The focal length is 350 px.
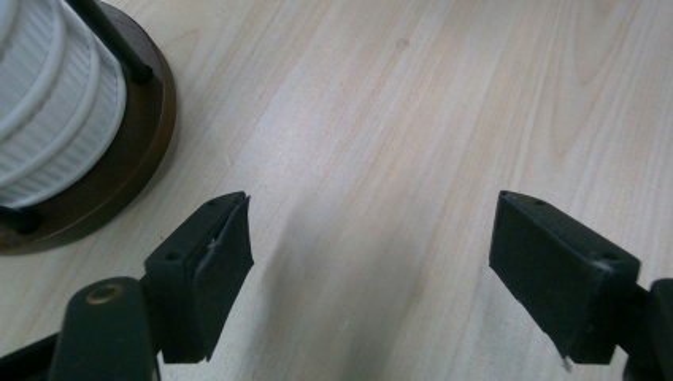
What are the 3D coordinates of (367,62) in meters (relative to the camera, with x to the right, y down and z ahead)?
(0.014, -0.057, 0.153)

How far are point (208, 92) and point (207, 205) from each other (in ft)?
0.254

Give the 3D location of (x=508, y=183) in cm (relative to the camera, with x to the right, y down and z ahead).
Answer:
(7.0, -0.3, 13.9)

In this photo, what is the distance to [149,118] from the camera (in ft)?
0.419

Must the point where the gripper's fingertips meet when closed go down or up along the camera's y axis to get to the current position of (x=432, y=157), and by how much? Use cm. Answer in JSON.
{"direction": "up", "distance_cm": 2.1}

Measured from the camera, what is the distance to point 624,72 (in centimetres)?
15.6

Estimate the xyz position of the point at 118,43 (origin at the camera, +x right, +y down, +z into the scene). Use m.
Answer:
(-0.072, -0.049, 0.113)

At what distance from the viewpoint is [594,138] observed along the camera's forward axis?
0.480ft

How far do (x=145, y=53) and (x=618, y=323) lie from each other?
16.6 cm

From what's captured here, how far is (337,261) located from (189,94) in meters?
0.093

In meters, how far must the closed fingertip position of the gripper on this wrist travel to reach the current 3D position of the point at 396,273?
0.030

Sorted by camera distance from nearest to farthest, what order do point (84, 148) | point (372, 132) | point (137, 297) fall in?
point (137, 297)
point (84, 148)
point (372, 132)

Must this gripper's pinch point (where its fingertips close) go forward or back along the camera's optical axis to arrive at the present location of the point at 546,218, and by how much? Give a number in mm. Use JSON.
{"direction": "back", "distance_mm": 40}

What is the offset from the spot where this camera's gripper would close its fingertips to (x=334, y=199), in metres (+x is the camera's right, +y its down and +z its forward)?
(-0.011, -0.004, 0.021)

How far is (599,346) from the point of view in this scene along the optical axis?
0.064 metres

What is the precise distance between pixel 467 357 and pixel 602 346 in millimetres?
64

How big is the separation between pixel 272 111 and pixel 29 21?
3.04 inches

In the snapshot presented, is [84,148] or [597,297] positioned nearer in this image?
[597,297]

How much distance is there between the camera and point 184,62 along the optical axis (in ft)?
0.489

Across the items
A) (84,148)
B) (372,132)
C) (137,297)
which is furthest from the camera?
(372,132)

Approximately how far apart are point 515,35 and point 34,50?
0.597 feet

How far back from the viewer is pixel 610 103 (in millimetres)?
151

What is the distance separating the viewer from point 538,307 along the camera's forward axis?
74mm

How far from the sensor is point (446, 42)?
0.520 feet

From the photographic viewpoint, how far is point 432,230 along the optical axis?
132 millimetres

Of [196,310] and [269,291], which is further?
[269,291]

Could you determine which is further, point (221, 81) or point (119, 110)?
point (221, 81)
